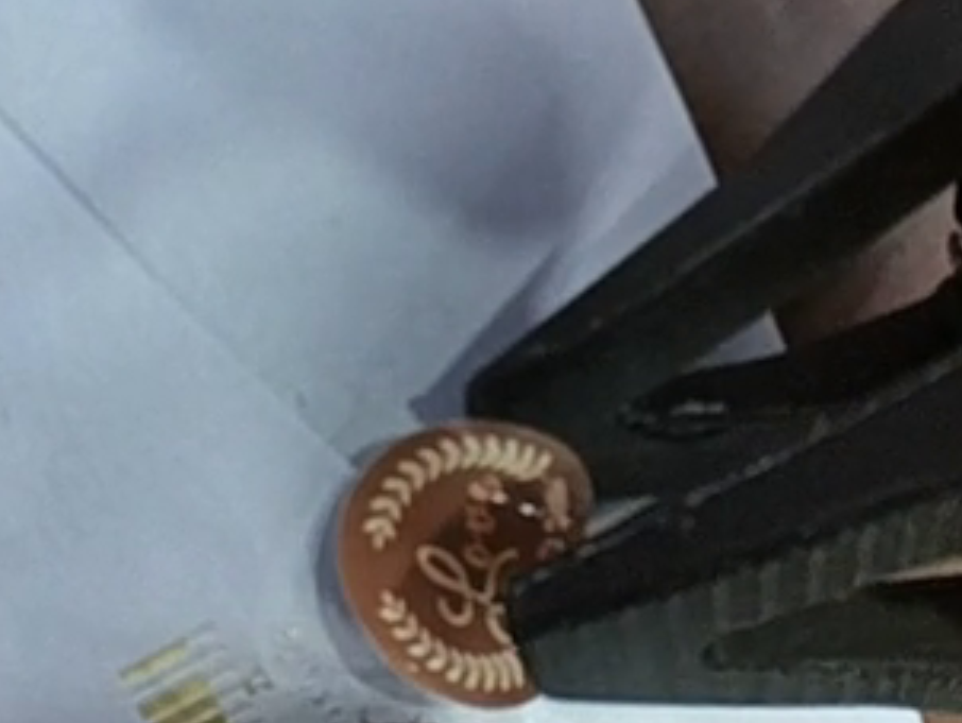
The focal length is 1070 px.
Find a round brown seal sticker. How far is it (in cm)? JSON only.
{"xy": [466, 501], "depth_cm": 9.4}
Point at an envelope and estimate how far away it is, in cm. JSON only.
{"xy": [100, 55], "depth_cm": 9.2}
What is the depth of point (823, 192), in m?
0.087
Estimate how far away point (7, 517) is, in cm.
8.3
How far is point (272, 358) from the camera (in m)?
0.096
